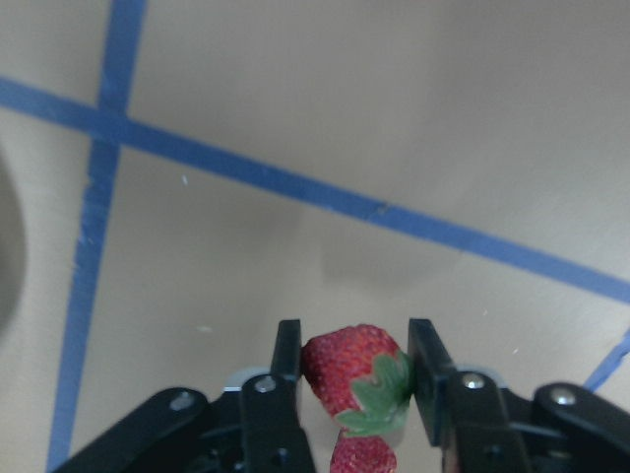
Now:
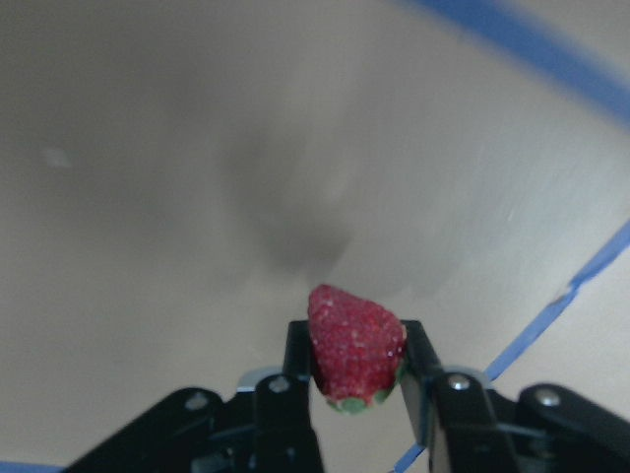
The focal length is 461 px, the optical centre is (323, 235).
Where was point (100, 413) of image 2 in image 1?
out of view
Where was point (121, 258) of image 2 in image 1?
hidden
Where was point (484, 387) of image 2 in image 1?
on the gripper
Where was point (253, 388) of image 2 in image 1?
on the gripper
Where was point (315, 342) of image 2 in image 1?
moved
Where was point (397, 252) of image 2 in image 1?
hidden
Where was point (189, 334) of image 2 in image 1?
hidden
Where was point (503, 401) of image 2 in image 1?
on the gripper
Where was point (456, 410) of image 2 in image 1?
on the gripper
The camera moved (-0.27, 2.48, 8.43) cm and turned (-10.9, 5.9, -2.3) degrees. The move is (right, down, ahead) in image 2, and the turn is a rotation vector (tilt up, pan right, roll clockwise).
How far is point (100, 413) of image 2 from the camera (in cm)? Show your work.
Same point in image 1: out of view, so can't triangulate
Estimated depth: about 18.1 cm
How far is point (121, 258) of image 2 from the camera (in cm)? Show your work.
Same point in image 1: hidden, so can't triangulate
Estimated depth: about 13.5 cm
